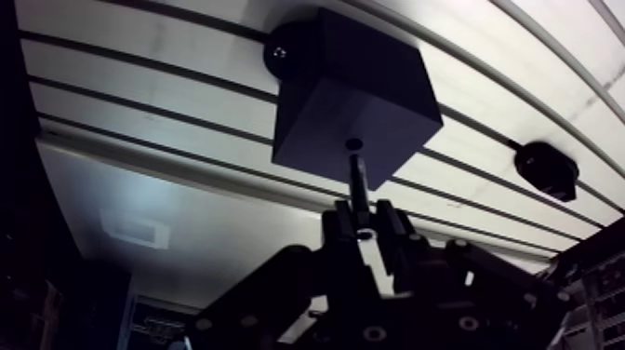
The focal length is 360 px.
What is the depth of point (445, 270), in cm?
10.6
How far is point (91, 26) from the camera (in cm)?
20.7
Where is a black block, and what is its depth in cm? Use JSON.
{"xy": [353, 92], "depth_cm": 16.8}
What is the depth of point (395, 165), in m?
0.21
